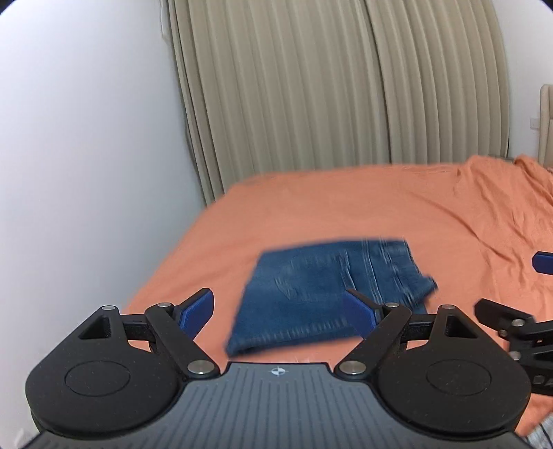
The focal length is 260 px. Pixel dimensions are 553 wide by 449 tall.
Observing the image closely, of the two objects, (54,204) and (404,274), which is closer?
(404,274)

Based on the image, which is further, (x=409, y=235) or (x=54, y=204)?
(x=54, y=204)

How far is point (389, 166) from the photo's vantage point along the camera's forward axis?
39.81 inches

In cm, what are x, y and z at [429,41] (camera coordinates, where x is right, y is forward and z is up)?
(100.6, 110.7, 124.6)

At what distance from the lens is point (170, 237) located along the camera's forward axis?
1.364 metres

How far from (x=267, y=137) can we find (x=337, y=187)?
32.47 inches

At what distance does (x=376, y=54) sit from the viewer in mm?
1222

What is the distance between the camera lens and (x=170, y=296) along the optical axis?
0.487 metres

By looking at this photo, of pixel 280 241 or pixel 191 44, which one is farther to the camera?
pixel 191 44

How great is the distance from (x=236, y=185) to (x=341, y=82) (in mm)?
944

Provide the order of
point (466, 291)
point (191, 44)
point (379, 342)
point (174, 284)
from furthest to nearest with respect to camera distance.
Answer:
point (191, 44) → point (174, 284) → point (466, 291) → point (379, 342)

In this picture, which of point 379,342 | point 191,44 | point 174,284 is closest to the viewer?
point 379,342

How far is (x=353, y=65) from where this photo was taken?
1284 mm

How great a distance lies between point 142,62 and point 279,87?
84.8 centimetres

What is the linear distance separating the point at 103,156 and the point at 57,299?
25.01 inches

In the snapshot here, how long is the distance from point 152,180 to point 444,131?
183.0cm

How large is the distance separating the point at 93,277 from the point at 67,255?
14.9cm

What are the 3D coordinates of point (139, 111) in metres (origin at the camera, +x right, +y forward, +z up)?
(-0.718, 1.131, 0.643)

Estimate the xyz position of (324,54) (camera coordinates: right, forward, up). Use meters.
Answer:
(0.297, 1.283, 1.081)

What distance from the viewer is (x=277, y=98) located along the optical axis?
4.708 ft

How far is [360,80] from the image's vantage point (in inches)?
52.02

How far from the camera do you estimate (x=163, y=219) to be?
1.317m

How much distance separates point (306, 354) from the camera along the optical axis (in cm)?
33.8
